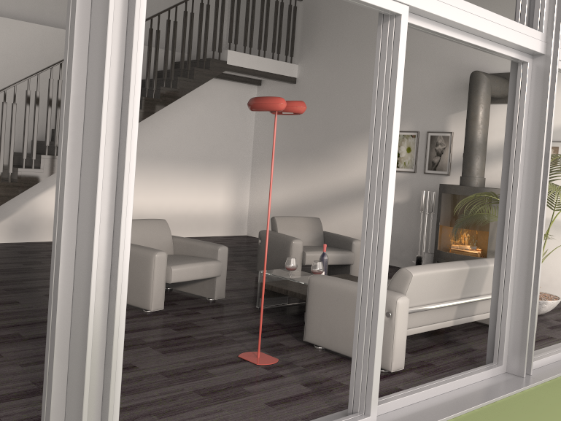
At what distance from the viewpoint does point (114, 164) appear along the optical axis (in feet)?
7.40

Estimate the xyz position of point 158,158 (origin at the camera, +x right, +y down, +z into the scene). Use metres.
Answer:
(-1.94, -0.82, 10.22)

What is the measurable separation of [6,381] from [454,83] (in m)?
6.77

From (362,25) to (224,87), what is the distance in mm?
2625

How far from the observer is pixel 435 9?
3458 mm

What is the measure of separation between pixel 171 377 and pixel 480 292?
8.42 feet

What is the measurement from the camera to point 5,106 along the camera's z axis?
24.7 ft

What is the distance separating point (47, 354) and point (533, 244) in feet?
10.9

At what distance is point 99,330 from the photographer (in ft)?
7.50

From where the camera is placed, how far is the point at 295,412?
361 centimetres

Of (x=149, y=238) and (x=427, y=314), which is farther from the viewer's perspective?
(x=149, y=238)

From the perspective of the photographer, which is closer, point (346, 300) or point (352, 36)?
point (346, 300)

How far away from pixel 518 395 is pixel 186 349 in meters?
2.22

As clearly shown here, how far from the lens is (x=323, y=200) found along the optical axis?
10.3 m

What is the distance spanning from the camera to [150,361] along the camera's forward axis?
4.27 m

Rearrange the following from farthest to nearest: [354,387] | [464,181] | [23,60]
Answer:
[23,60]
[464,181]
[354,387]

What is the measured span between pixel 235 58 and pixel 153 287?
5.29 m

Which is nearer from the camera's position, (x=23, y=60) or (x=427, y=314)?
(x=427, y=314)

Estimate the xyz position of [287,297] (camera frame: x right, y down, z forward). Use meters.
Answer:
(0.07, 0.83, 6.28)

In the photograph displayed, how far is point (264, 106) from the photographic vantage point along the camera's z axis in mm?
4225

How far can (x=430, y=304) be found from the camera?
4.70 metres

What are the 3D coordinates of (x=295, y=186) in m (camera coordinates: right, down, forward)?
(0.24, -0.40, 10.76)

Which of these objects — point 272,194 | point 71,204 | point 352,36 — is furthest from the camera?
point 272,194
